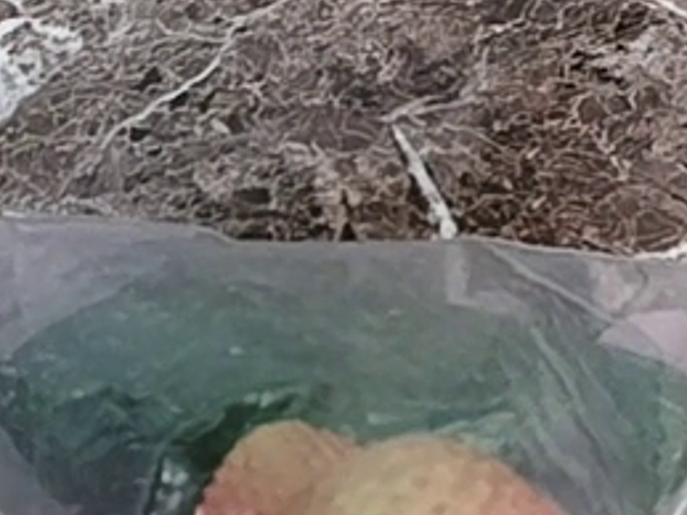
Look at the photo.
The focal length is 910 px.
- point (529, 27) z-depth (cm): 23.2
- point (133, 70) distance from viewpoint (cm): 20.1
- point (637, 147) camera range (cm): 22.6
- which farther point (582, 43) vs point (279, 216): point (582, 43)
- camera depth of point (622, 189) (cm): 21.9
- point (229, 83) depth value (cm): 20.5
